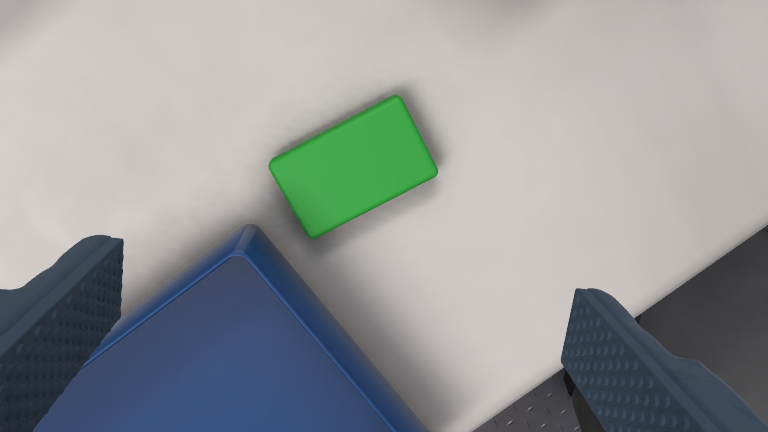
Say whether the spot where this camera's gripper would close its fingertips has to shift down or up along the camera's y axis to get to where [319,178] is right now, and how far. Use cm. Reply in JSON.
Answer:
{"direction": "up", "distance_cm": 4.7}

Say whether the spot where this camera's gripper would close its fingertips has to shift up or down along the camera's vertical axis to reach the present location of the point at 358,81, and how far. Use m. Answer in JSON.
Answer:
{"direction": "up", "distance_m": 0.106}

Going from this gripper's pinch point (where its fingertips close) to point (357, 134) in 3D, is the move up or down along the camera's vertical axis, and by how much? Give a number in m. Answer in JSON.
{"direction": "up", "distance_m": 0.073}

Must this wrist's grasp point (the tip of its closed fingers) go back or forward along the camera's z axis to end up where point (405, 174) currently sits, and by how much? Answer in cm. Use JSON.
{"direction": "forward", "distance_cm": 22.2}

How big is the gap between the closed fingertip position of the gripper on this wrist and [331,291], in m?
0.260

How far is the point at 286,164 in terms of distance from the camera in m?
0.423

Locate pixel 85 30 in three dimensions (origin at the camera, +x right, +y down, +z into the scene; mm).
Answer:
(-174, -108, 415)

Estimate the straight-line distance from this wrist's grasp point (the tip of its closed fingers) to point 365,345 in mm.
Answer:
275

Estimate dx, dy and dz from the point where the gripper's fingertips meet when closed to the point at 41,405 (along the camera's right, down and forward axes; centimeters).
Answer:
(-6.1, 1.4, -5.9)

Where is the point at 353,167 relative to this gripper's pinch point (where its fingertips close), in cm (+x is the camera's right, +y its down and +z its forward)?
(-0.9, -5.4, 21.9)

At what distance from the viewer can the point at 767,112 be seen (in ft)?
1.475

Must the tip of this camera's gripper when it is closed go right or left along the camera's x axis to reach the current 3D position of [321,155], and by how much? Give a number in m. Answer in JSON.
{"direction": "left", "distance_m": 0.027}

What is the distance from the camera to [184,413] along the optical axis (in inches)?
18.75

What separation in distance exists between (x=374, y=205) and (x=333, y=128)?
52 mm

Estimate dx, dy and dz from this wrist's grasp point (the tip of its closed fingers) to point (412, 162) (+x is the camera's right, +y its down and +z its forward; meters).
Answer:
(0.027, -0.057, 0.221)

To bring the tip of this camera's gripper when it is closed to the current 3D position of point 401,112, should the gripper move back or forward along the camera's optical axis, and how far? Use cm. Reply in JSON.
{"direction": "forward", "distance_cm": 21.3}

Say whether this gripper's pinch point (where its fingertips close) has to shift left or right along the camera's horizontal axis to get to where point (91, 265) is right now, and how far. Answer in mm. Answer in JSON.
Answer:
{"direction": "left", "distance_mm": 62}

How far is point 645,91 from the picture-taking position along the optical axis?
44.2cm

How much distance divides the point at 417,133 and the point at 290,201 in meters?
0.086

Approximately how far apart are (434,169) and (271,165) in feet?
0.319
